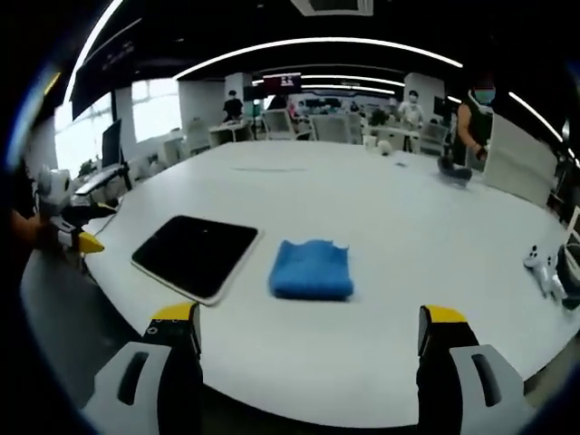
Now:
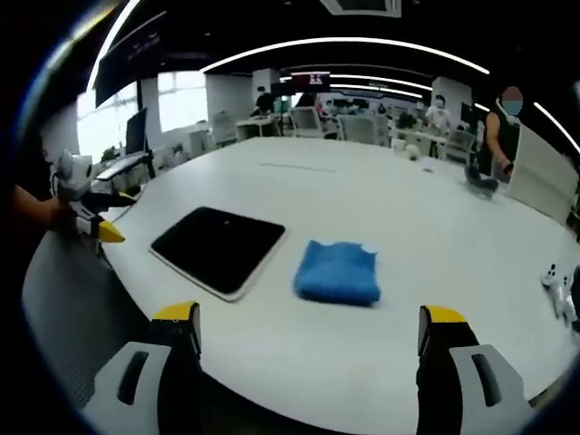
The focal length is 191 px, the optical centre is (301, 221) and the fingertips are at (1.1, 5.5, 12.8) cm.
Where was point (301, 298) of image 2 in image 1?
[276, 297]
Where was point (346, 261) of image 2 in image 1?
[319, 258]
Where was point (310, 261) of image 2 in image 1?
[283, 261]
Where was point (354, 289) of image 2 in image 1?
[328, 285]
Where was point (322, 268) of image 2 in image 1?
[295, 267]
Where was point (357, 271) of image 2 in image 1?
[330, 267]
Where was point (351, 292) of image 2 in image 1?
[325, 288]
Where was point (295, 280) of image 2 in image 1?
[270, 280]
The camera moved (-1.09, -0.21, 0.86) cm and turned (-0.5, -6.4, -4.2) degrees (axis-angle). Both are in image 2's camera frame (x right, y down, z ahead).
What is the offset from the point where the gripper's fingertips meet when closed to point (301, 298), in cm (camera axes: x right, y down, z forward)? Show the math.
Same point in image 1: (276, 297)
Lens distortion: small
Without the rotation = (276, 297) rotated by (0.5, 6.4, 4.2) degrees = (292, 293)
Parallax in x = 292 − 301 = -9 px, too small to triangulate
Depth by eye ≈ 21.0 cm
Right of the camera ≈ 0.0 cm
Down from the camera ≈ 8.9 cm
From the fingertips = (right, down, depth) − fingertips = (0.0, 8.9, 21.0) − (1.1, 5.5, 12.8) = (-1.1, 3.4, 8.2) cm
Between the fingers? no
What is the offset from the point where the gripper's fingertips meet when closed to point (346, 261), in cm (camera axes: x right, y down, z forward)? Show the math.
Same point in image 1: (319, 258)
Lens distortion: small
Without the rotation = (319, 258) rotated by (0.5, 6.4, 4.2) degrees = (338, 259)
Parallax in x = 338 − 346 = -8 px, too small to triangulate
Depth by eye ≈ 23.9 cm
Right of the camera ≈ 5.8 cm
Down from the camera ≈ 5.1 cm
From the fingertips = (right, down, depth) − fingertips = (5.8, 5.1, 23.9) − (1.1, 5.5, 12.8) = (4.7, -0.4, 11.1) cm
Between the fingers? no
